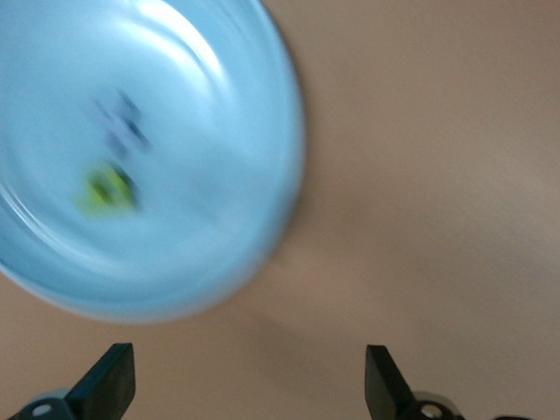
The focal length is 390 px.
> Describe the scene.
A shiny light blue plate sits on a plain brown surface, with a small blurry yellow-green item and a small blurry purplish-blue item on it. Two black gripper fingers reach in from the bottom edge. The rest of the surface in view is bare.
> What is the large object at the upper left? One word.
Plate.
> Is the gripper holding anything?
No, its two black fingers are open with nothing between them.
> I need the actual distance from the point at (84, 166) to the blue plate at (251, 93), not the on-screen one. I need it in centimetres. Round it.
10 cm.
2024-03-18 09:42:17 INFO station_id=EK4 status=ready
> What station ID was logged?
The station ID is EK4.
